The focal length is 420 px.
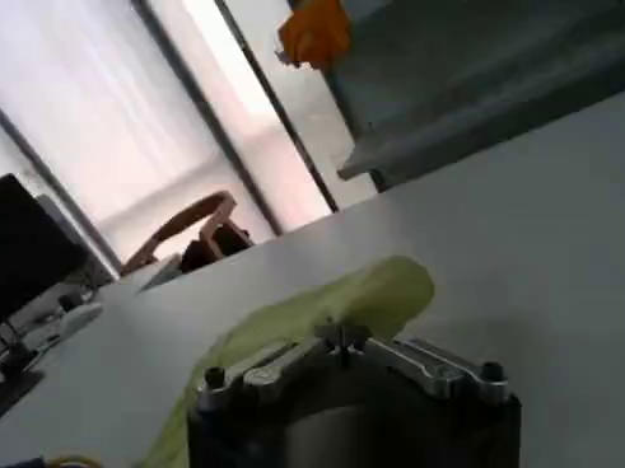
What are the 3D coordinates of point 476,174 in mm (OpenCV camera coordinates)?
(212, -76, 536)

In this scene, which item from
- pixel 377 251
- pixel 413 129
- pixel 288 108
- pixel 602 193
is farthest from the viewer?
pixel 288 108

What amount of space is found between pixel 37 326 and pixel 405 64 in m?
1.35

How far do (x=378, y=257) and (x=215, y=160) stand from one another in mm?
1819

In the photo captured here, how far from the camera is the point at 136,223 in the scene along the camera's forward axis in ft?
8.40

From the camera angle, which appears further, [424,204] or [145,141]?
[145,141]

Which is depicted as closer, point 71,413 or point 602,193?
point 602,193

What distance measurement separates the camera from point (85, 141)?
236.4cm

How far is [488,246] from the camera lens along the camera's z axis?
384mm

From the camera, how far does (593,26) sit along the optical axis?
1124 mm

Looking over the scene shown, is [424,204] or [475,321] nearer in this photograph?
[475,321]

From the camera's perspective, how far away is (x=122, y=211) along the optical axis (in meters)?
2.55

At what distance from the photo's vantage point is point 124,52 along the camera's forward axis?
2.03 meters

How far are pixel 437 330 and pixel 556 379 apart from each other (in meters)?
0.10

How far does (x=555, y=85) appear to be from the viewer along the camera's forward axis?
973 millimetres

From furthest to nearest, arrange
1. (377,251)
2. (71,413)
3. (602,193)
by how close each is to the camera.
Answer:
(71,413) > (377,251) > (602,193)

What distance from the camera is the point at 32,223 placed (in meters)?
1.24

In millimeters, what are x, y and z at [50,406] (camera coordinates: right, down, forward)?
(-399, 262, 648)

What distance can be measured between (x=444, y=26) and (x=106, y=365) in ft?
4.29

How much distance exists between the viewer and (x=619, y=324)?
9.37 inches

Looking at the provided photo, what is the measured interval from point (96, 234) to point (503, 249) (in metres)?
2.76

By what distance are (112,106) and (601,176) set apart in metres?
2.31

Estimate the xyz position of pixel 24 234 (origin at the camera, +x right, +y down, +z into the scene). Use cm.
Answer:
(-81.0, 0.2, 121.3)
